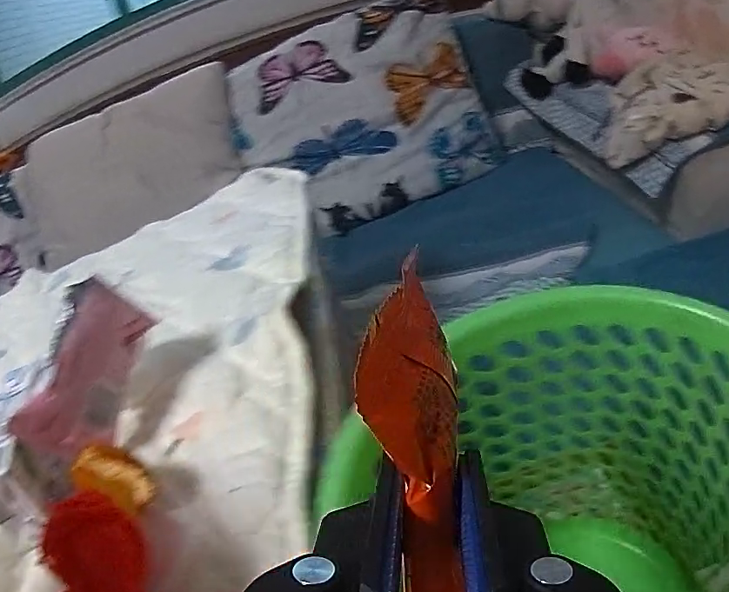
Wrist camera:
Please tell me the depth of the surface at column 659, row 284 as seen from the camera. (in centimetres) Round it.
73 cm
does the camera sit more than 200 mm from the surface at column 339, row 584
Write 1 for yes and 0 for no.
0
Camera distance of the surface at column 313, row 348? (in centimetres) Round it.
36 cm
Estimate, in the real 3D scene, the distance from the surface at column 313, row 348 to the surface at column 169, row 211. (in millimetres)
939 mm
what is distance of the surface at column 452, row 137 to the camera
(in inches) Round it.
47 in
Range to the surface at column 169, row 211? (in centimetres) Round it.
117 cm
